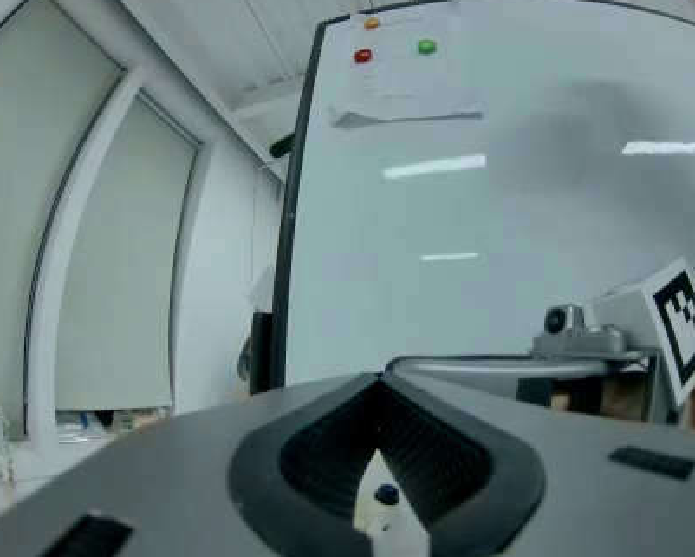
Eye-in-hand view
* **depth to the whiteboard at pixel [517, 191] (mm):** 225
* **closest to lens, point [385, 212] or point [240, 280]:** point [385, 212]
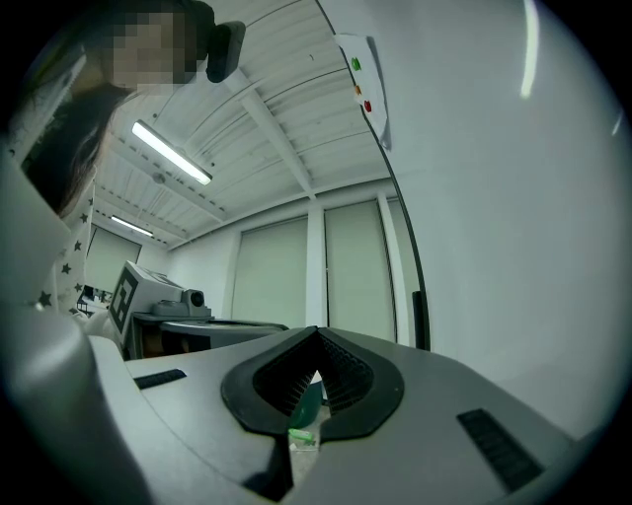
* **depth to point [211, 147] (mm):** 1548
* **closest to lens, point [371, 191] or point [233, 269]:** point [371, 191]
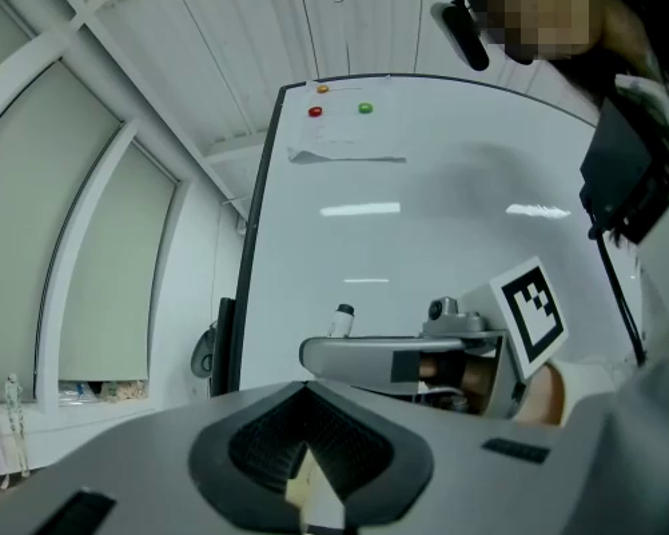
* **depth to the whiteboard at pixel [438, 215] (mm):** 254
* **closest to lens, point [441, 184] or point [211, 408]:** point [211, 408]
